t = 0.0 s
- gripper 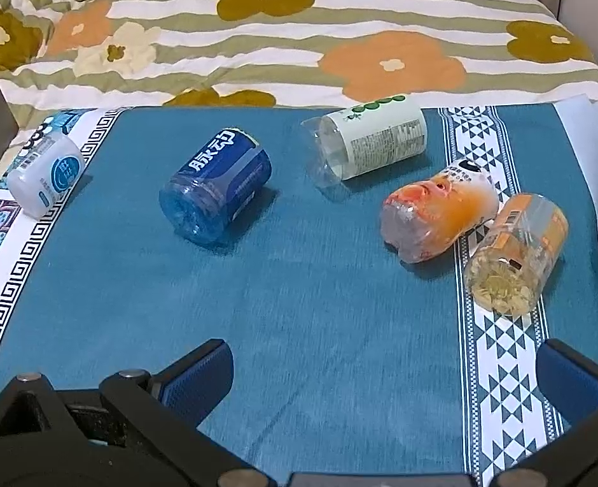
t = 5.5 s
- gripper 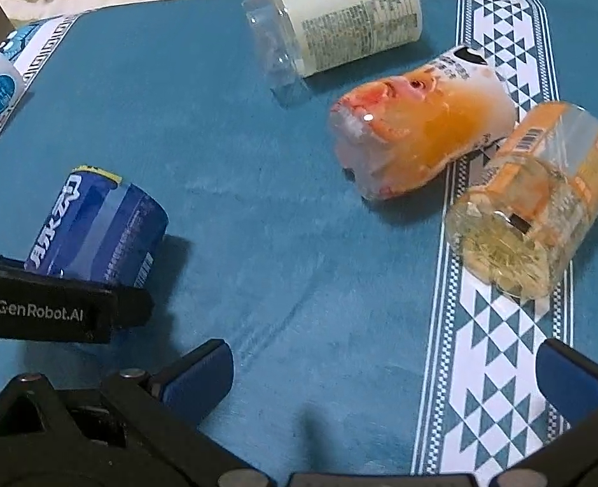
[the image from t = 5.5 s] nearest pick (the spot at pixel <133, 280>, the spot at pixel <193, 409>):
The spot at pixel <193, 409>
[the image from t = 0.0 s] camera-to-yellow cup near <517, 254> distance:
30 centimeters
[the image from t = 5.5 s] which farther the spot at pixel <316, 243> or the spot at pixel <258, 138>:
The spot at pixel <258, 138>
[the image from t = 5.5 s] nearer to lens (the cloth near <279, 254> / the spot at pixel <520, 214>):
The spot at pixel <520, 214>
